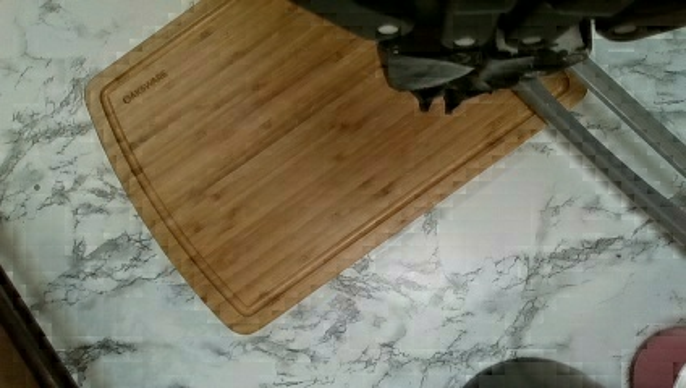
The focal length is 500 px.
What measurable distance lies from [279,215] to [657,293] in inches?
13.68

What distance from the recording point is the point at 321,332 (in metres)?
0.46

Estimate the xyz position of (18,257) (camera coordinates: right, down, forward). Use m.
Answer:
(-0.327, 0.068, 0.493)

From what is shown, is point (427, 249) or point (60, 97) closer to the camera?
point (427, 249)

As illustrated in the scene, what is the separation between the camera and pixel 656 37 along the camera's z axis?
473mm

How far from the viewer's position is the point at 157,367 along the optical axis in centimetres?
47.0

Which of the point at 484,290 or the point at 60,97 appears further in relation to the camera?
the point at 60,97

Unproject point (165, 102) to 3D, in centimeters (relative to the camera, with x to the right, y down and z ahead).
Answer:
(-18.3, -8.6, 49.7)

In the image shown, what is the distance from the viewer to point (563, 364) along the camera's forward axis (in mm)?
444

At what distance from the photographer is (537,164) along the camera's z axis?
466 mm

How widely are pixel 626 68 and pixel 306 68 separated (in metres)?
0.30

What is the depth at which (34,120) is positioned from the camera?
0.51 meters

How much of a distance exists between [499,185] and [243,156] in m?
0.24

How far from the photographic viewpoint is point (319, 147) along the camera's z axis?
18.48 inches

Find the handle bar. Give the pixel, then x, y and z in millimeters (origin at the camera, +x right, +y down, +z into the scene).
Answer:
[615,162], at (226, -22, 427)

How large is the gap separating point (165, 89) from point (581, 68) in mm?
382

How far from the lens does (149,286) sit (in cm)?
47.9
